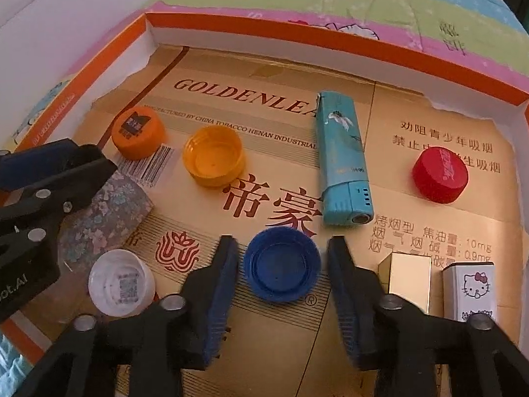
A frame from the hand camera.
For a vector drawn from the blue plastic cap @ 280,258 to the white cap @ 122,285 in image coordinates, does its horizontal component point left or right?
left
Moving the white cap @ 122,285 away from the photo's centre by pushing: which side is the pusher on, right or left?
right
